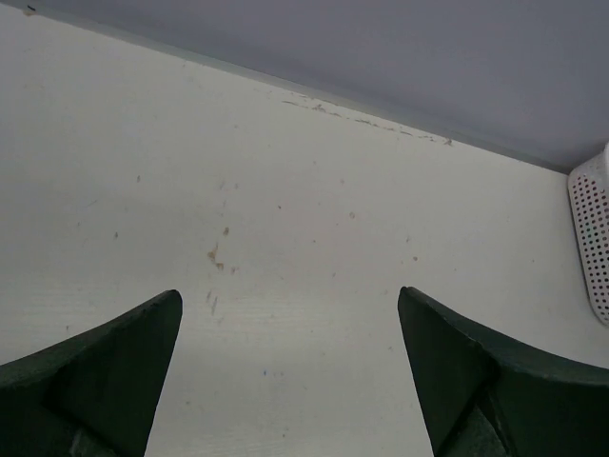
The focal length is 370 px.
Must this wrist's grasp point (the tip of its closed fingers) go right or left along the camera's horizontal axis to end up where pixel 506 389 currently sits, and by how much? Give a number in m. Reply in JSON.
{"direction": "right", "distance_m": 0.046}

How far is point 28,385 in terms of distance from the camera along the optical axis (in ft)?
0.216

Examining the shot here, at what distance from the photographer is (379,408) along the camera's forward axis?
41.9 cm

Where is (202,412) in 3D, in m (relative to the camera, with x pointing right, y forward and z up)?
(-0.101, 0.343, -0.169)

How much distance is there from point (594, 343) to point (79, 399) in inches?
29.96

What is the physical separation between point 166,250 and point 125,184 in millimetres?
79

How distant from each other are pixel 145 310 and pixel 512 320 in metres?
0.565

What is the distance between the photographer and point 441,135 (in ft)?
1.915

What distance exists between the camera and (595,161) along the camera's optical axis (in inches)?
25.37

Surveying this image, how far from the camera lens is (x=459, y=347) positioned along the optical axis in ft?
0.303

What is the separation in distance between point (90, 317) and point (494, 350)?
342 millimetres

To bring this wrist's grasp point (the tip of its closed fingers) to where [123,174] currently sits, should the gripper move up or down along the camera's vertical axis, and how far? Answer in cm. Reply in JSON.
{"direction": "up", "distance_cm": 8.1}

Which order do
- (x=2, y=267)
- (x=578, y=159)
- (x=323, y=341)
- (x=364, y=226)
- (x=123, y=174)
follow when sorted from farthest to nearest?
(x=578, y=159) > (x=364, y=226) > (x=323, y=341) > (x=123, y=174) > (x=2, y=267)

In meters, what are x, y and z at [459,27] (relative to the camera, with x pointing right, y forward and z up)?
(0.169, 0.418, 0.233)

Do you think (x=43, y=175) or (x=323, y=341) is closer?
(x=43, y=175)

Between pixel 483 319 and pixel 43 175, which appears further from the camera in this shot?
pixel 483 319

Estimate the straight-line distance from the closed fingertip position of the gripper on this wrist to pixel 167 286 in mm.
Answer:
250

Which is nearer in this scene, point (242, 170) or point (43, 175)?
point (43, 175)

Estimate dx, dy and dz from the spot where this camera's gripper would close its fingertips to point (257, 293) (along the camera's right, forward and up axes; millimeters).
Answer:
(-49, 247, -42)

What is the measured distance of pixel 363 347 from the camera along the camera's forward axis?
43.1cm

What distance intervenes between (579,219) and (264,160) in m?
0.587

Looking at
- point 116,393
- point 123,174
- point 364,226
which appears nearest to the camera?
point 116,393

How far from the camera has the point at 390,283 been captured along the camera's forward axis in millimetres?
471

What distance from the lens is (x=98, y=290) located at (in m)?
0.334

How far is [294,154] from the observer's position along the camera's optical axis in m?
0.460

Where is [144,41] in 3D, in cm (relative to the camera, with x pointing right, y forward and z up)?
(-19.0, 41.8, 21.6)

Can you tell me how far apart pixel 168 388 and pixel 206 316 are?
72 millimetres
